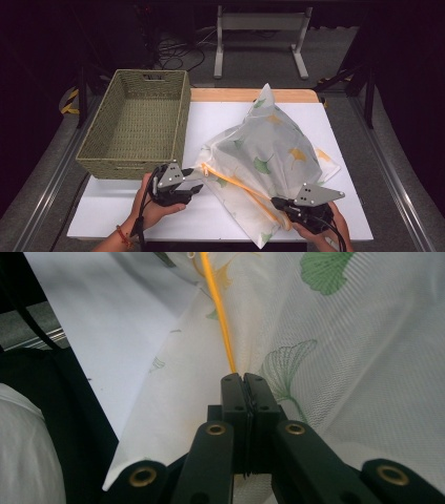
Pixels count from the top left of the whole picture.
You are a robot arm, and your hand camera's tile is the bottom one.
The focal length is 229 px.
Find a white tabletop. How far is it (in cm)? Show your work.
Pixel: (106, 310)
Edges: (71, 344), (196, 282)
Size in pixels = √((196 - 71)² + (344 - 282)²) = 140 px
Actual size ≈ 17.3 cm
Distance = focal length × actual size / size in pixels = 229 × 17.3 / 140 = 28.3 cm
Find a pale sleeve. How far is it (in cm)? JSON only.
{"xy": [23, 457], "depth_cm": 20.2}
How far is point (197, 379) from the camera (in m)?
0.221
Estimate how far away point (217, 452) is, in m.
0.065
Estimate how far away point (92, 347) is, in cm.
24.8
